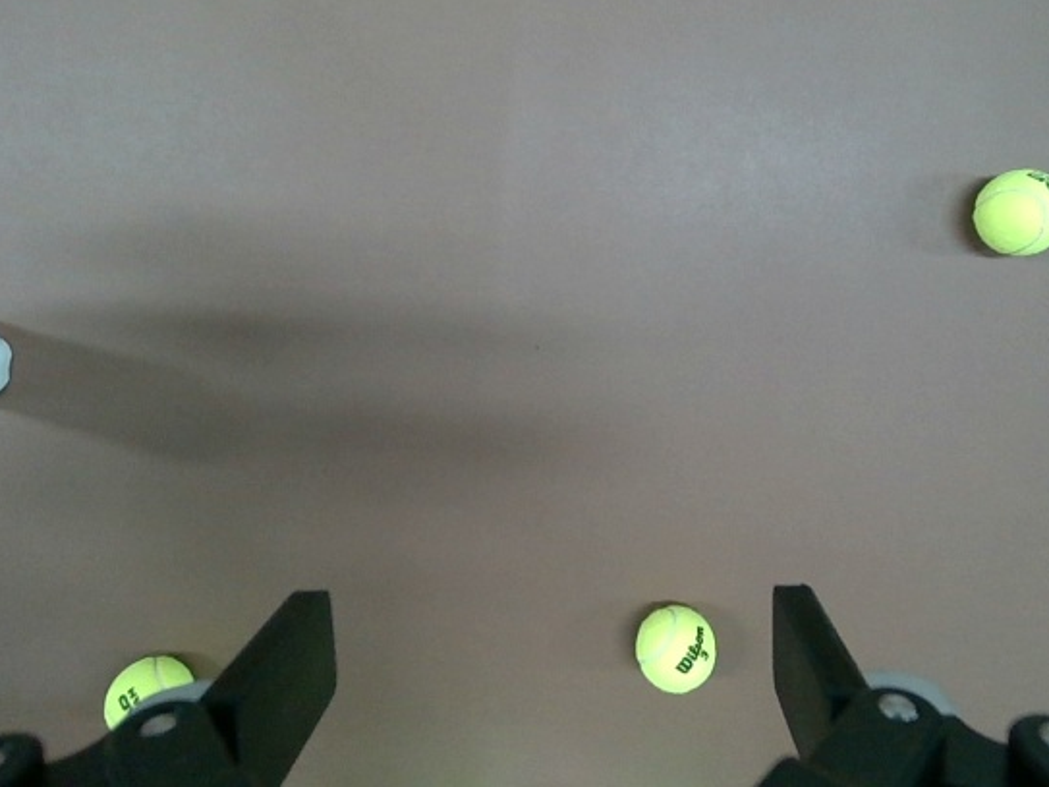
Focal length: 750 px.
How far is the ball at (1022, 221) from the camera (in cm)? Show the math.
Physical span ≈ 6.4 cm
Edges: (1022, 169), (1022, 254)
Span in pixels = 254 - 169 = 85 px
Distance from the camera = focal length * physical span / span in pixels = 750 * 6.4 / 85 = 56.5 cm
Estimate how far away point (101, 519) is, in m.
0.662
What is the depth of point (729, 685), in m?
0.674
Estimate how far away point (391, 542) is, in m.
0.660
